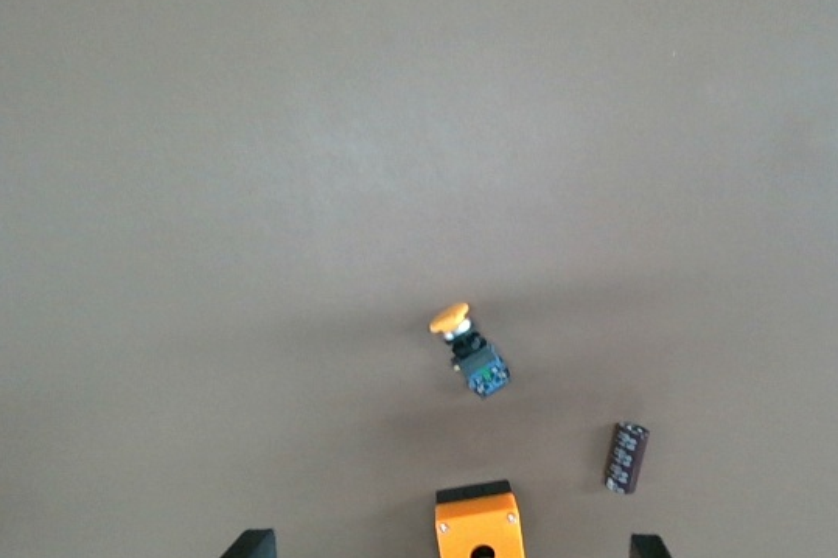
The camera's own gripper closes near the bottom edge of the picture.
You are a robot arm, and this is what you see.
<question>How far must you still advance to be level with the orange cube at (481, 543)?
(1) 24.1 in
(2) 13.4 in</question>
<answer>2</answer>
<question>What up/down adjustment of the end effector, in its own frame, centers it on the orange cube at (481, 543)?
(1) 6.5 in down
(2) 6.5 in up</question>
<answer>1</answer>
